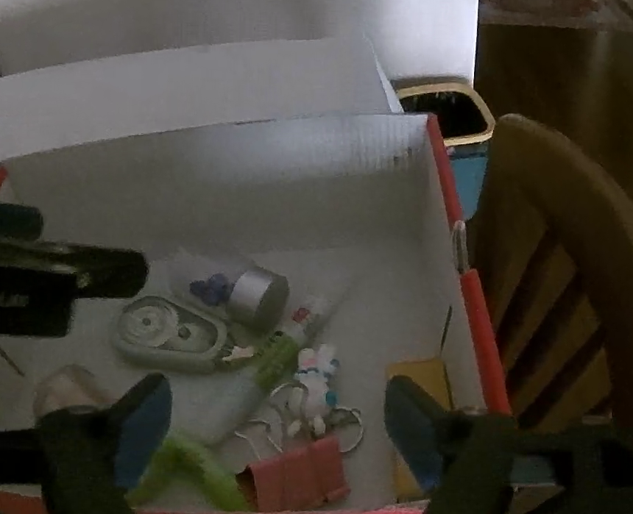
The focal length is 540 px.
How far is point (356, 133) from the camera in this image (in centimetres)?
28.6

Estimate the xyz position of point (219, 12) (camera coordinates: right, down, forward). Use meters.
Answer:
(-0.207, -0.542, 1.105)

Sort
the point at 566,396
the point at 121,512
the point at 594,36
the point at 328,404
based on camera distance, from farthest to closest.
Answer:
the point at 594,36
the point at 566,396
the point at 328,404
the point at 121,512

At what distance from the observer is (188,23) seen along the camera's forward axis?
1.120 m

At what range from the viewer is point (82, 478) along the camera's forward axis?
6.7 centimetres

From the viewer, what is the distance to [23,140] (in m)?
0.479

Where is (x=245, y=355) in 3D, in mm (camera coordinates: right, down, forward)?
(-38, 53, 290)

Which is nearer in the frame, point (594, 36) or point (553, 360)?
point (553, 360)

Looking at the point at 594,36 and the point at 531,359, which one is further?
the point at 594,36

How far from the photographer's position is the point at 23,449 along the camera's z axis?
0.244 feet

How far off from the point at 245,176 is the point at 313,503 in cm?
17.9

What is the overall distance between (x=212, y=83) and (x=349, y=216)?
0.256 meters

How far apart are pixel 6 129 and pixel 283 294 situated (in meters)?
0.395

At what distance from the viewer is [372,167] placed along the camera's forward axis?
30.1cm

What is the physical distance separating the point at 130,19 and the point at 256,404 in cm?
110.0

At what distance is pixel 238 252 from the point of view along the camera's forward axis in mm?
345

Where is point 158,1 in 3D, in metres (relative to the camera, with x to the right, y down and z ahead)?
(-0.341, -0.566, 1.074)

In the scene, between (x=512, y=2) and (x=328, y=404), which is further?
(x=512, y=2)

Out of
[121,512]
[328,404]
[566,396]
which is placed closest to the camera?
[121,512]

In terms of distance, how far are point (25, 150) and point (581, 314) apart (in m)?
0.507

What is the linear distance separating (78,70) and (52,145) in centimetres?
14.2

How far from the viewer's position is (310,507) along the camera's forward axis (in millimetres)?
232

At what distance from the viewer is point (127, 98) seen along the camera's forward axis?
49.9cm
